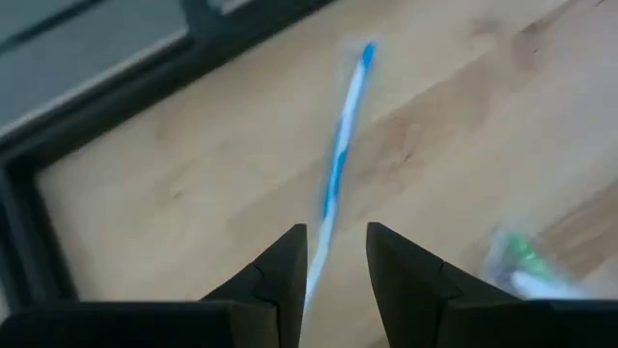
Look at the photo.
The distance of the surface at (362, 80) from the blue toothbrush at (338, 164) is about 0.06 m.
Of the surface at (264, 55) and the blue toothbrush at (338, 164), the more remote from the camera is the surface at (264, 55).
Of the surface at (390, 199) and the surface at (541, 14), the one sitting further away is the surface at (541, 14).
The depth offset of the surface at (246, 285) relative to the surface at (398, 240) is -0.03 m.
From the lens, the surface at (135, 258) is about 0.18 m away.
